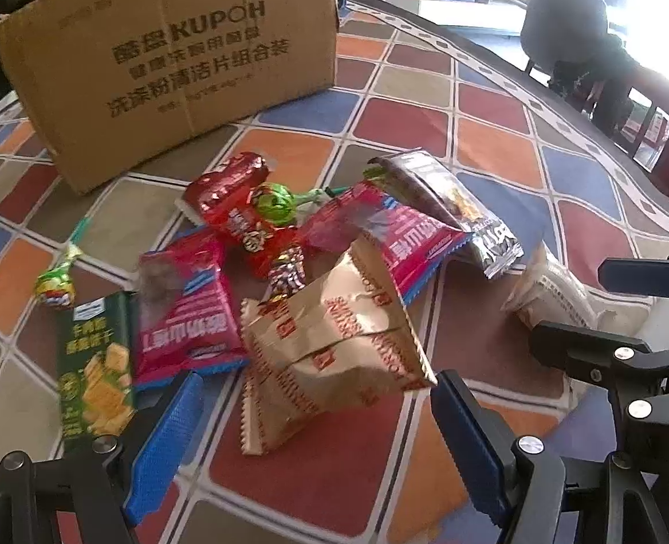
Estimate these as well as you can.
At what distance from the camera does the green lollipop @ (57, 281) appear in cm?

14.7

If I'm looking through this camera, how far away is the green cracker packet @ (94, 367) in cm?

13.3

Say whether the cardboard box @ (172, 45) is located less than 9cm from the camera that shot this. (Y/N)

N

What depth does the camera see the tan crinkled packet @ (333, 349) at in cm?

10.8

